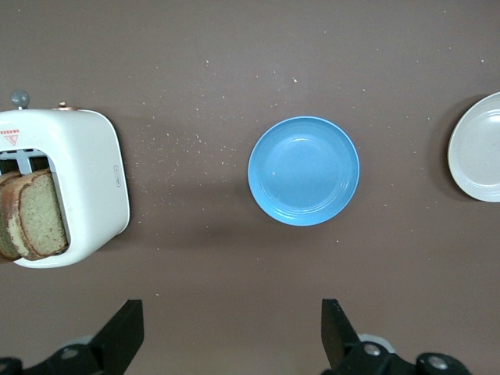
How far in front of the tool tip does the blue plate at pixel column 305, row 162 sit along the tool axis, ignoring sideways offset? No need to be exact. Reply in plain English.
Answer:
The gripper's remaining advance to be level with the blue plate is 394 mm.
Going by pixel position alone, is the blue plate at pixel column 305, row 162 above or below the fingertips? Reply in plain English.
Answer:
The blue plate at pixel column 305, row 162 appears above the fingertips in the shot.
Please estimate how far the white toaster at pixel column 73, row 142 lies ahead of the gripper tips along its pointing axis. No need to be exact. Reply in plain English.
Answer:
Looking down the gripper's axis, the fingertips are behind the white toaster by 258 mm.
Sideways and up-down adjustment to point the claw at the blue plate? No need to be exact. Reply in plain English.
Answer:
In its own frame, the gripper should go toward the blue plate by 105 mm right and 80 mm up.
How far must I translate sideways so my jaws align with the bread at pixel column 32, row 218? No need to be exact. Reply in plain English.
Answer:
The arm's lateral step to align the jaws with the bread at pixel column 32, row 218 is 260 mm left.
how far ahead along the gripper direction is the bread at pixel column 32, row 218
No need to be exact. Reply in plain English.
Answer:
Counting only the direction the gripper points, the bread at pixel column 32, row 218 is ahead of the jaw tips by 204 mm.
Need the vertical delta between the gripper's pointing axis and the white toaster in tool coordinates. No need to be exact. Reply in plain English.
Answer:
To line the gripper up with the white toaster in its own frame, it must move 106 mm up.
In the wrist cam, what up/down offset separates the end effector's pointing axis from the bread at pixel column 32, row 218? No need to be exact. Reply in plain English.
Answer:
In the gripper frame, the vertical correction needed to align with the bread at pixel column 32, row 218 is 11 mm up.
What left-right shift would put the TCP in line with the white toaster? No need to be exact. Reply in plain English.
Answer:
Seen from the wrist camera, the white toaster is offset from the fingertips by 235 mm left.
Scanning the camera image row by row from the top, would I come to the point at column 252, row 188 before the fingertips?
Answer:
Yes.
